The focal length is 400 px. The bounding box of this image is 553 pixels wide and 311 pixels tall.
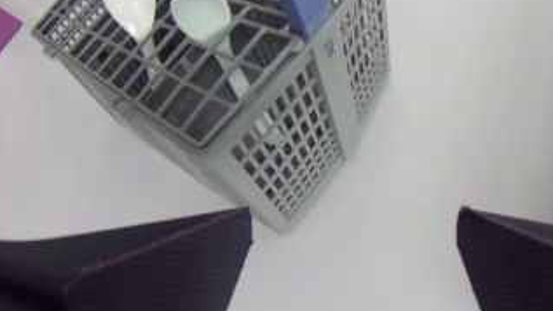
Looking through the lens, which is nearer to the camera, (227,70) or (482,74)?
(227,70)

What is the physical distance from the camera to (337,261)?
23.2 cm

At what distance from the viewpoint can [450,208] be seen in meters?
0.224

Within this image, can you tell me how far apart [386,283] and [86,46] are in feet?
0.729

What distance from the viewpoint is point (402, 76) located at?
0.913ft

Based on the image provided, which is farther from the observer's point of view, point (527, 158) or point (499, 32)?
point (499, 32)

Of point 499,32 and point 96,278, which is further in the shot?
point 499,32

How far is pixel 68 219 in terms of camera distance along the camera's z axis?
1.021 feet

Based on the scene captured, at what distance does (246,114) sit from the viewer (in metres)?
0.150

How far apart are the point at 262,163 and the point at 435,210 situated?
0.116m

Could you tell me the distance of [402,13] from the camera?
30.8 cm

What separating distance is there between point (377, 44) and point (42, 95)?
0.391 m

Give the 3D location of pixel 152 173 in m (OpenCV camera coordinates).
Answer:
(-0.099, 0.016, 0.304)

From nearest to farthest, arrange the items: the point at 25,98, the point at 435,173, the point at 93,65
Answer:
1. the point at 93,65
2. the point at 435,173
3. the point at 25,98

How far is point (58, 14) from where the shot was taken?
9.22 inches

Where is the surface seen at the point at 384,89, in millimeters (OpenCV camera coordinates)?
(78, -47, 277)

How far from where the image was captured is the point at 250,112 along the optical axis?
0.152 m

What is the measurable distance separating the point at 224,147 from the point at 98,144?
0.778 ft

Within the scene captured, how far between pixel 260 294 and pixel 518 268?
0.189 meters

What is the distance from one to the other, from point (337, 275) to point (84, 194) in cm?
22.5

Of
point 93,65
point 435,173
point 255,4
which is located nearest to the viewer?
point 255,4

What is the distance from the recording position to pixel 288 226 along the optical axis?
0.241 metres

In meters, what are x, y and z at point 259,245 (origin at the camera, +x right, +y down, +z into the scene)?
(-0.012, 0.058, 0.251)
